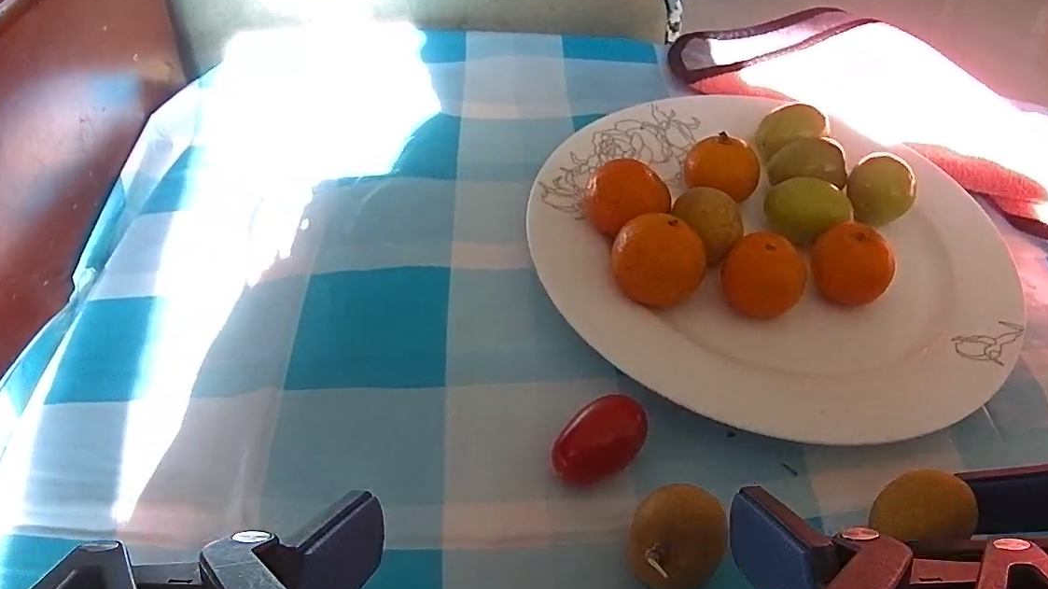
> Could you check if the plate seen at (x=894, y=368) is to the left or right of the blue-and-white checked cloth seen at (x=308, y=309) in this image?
right
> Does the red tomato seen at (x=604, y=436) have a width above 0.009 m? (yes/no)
Yes.
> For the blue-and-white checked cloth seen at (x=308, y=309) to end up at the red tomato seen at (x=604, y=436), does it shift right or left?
right
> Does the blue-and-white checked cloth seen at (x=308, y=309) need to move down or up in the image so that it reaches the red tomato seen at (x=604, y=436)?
down
